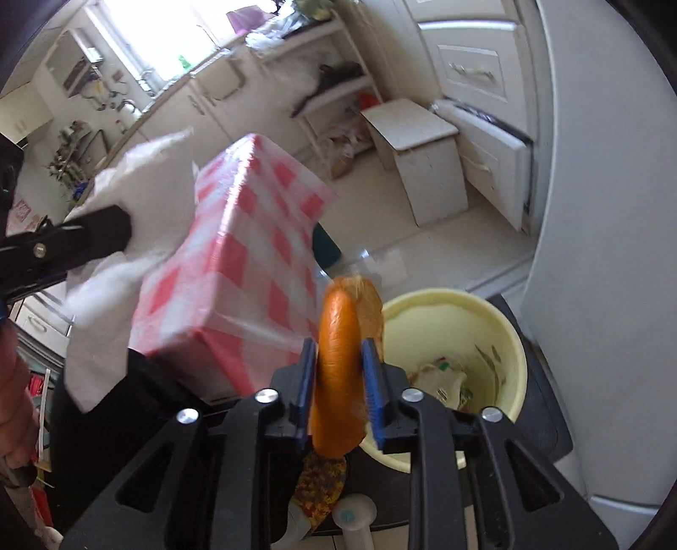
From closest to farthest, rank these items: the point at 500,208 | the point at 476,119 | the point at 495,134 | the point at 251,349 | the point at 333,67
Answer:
the point at 251,349 → the point at 495,134 → the point at 476,119 → the point at 500,208 → the point at 333,67

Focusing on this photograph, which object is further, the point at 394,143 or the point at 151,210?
the point at 394,143

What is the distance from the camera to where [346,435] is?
0.097 m

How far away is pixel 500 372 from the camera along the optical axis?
294 mm

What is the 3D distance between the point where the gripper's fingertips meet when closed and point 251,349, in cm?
11.1

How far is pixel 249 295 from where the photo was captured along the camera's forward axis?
0.834ft

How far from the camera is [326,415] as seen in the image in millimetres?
97

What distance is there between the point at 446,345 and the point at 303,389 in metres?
0.347

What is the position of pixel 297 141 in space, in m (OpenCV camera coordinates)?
(-0.209, -0.715, 1.167)

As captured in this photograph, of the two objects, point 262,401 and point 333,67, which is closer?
point 262,401

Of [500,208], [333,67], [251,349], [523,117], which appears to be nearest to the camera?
[251,349]

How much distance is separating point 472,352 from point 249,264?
0.352 m

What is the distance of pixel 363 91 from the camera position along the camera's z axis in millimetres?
880

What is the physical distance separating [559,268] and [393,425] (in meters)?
0.302

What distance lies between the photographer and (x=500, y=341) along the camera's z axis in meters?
0.271

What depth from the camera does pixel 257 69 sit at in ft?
2.699

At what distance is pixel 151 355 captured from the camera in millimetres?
199

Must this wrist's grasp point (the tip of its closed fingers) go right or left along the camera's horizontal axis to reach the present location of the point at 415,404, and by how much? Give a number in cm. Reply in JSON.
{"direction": "right", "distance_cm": 2.2}

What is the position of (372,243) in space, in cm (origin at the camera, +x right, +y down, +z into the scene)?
(10.0, -11.8, 76.1)

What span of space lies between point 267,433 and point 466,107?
0.674 meters

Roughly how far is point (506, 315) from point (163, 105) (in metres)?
1.586

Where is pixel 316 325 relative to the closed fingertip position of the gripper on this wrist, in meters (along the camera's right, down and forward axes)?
(-0.039, 0.034, 0.304)

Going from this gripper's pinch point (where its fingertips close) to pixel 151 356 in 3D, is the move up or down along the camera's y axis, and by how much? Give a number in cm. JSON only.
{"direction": "down", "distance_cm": 3.4}

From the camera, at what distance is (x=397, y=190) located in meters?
0.845

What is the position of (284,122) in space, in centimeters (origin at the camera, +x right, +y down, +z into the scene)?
(-26.0, -77.7, 106.9)

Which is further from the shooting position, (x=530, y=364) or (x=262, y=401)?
(x=530, y=364)

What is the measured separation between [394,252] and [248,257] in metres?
0.502
